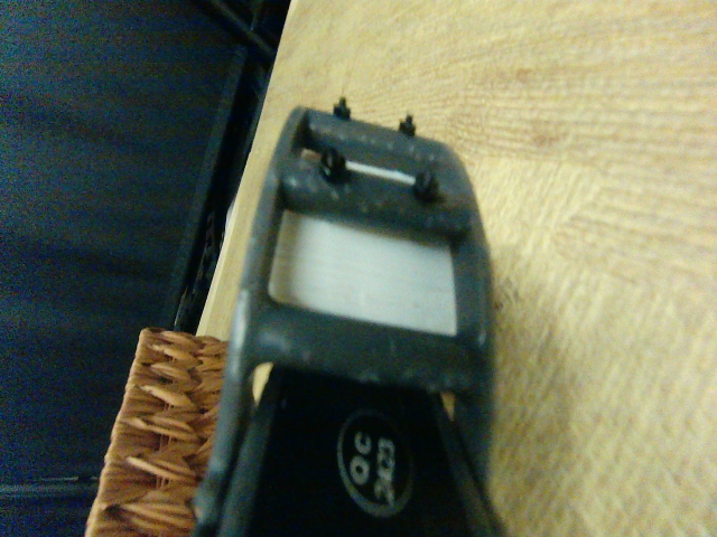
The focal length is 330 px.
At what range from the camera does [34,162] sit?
55.6cm

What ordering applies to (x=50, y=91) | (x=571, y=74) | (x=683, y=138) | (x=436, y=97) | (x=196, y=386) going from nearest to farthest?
(x=683, y=138) → (x=571, y=74) → (x=436, y=97) → (x=196, y=386) → (x=50, y=91)

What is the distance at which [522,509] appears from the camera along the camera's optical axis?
70mm

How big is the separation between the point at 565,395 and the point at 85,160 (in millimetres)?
747

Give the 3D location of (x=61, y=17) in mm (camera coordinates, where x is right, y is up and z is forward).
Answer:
(-460, 404, 539)

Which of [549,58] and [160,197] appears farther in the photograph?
[160,197]

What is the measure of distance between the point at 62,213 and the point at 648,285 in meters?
0.755

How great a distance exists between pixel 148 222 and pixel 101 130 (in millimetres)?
184

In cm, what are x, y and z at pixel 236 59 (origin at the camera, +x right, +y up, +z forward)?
(-20.4, 41.6, 69.8)

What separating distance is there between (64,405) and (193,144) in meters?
0.546

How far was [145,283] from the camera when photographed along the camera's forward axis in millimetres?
655

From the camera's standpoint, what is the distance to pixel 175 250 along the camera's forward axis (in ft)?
2.221

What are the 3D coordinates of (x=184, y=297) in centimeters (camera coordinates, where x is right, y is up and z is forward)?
(-31.1, -9.8, 69.1)

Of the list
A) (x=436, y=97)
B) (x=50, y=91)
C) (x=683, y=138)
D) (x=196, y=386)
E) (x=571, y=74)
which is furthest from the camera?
(x=50, y=91)

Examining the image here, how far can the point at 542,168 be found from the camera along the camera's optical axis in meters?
0.087

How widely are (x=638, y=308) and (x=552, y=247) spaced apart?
0.85 inches

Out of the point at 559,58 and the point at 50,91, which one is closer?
the point at 559,58

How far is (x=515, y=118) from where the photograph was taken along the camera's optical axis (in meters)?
0.100

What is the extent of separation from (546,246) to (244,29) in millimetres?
782

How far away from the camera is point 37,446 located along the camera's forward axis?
1.886 feet

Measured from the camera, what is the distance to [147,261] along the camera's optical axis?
2.150 ft

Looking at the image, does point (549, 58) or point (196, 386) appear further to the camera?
point (196, 386)

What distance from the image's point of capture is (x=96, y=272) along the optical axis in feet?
2.020
